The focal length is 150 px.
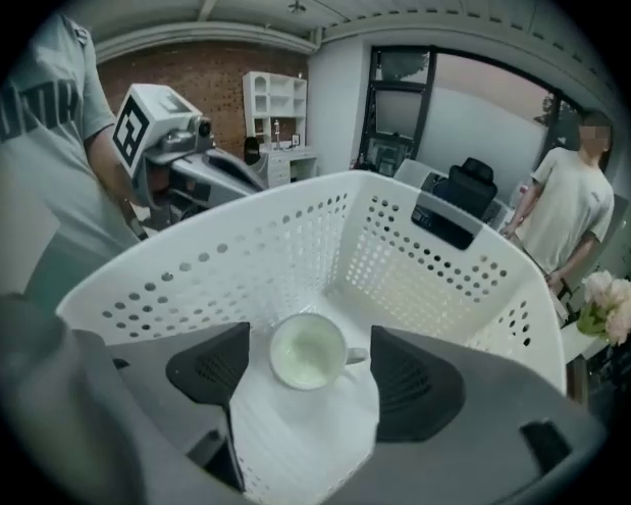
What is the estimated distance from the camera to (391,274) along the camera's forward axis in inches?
8.56

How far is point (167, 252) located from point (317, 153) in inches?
117.29

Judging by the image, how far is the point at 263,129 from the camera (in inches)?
80.10

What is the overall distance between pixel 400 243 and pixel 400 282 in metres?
0.060

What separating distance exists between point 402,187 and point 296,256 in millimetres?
153

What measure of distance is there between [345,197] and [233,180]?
13.3cm

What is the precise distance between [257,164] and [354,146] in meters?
1.640

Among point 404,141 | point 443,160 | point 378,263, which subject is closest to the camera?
point 378,263

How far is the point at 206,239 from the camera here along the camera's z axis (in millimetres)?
96

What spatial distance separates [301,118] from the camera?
2.260 meters

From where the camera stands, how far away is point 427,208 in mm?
154

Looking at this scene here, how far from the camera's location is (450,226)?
1.255m

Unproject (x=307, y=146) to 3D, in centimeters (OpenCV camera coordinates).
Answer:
(-14.8, -203.2, 260.9)

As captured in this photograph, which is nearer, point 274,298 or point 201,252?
point 201,252

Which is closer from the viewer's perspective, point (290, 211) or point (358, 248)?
point (290, 211)

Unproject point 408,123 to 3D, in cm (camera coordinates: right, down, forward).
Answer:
(140.7, -192.9, 171.7)

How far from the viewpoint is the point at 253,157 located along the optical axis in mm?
2018

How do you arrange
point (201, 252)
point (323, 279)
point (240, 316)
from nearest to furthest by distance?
point (201, 252), point (240, 316), point (323, 279)

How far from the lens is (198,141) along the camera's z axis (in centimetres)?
12.8

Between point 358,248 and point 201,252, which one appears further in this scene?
point 358,248

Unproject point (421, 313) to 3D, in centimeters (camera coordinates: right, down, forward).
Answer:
(15.9, 9.2, 19.7)

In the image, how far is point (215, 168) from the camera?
13.2 centimetres

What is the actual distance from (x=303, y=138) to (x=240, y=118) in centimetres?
117.8
